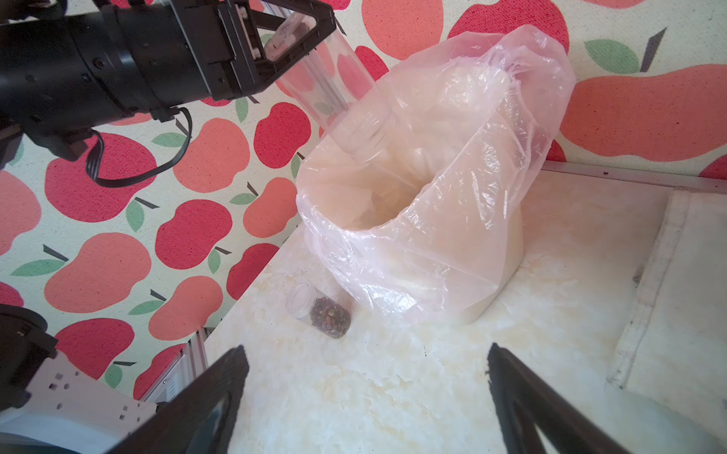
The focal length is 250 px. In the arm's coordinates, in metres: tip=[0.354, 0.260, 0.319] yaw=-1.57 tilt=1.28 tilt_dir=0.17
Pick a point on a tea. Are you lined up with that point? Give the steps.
Tea: pixel (331, 316)
Spot straight below the gripper: (501, 447)
Offset right in the image ~ -0.215 m
Offset up in the image ~ 0.167 m
Image right, in the arm's axes = (cos(yaw), sin(yaw)) = (cos(-1.57), sin(-1.57)) = (0.001, -1.000)
Image up, in the arm's axes = (-sin(yaw), cos(yaw)) = (1.000, 0.001)
Move = offset right * image right + offset up * image up = -0.215 * (0.001, -1.000) + 0.167 * (1.000, 0.001) = (0.167, 0.215) m
Target = tip + move = (0.354, 0.260) + (0.167, 0.215) = (0.521, 0.475) m
Distance to move = sqrt(0.167**2 + 0.215**2) = 0.272 m
Lined up (within 0.02 m)? 0.272 >= 0.02, so no
